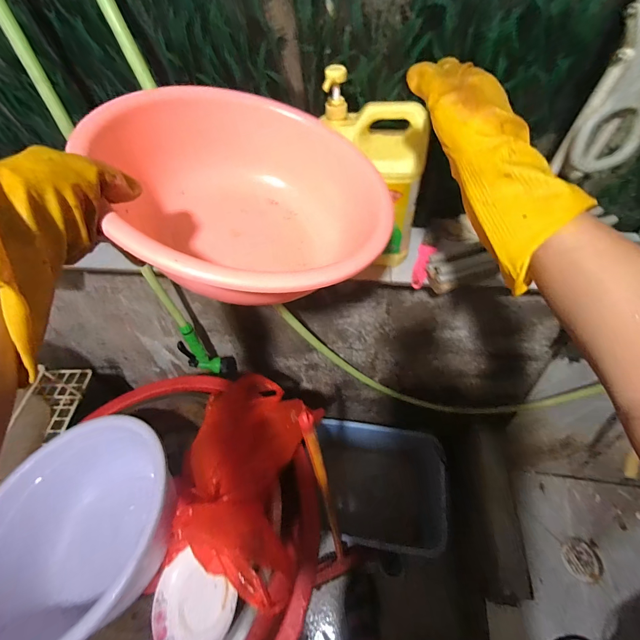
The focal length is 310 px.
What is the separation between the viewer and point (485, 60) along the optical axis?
1.552 feet

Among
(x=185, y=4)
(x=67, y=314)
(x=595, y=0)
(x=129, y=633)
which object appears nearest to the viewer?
(x=595, y=0)

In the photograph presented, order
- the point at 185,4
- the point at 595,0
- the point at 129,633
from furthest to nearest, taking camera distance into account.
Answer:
the point at 129,633 > the point at 185,4 > the point at 595,0

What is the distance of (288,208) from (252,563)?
2.041ft

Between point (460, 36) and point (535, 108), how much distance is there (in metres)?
0.17

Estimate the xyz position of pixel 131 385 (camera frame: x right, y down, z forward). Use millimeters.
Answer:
(-808, 282, 1344)

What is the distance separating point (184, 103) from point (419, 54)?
36.3 cm

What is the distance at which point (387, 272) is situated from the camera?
651 millimetres

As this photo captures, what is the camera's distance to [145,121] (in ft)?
1.35

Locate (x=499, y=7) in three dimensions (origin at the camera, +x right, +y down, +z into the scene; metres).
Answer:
(0.245, -0.426, 0.427)

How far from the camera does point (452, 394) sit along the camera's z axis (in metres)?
1.06

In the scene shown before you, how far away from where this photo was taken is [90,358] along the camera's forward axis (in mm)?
1240

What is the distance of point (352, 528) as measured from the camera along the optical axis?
132.2 cm

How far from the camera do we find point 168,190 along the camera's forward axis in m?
0.46

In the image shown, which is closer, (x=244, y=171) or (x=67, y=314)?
(x=244, y=171)

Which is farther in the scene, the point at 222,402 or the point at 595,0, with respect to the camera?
the point at 222,402

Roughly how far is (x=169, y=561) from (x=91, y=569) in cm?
20.3

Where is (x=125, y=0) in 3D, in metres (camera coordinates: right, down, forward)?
(-0.299, -0.490, 0.479)

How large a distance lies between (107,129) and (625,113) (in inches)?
26.08

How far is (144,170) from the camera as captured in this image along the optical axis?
42.8 centimetres

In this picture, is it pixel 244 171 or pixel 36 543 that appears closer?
pixel 244 171

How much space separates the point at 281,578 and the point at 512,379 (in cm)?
78.8

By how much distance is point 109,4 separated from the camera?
42.3 centimetres
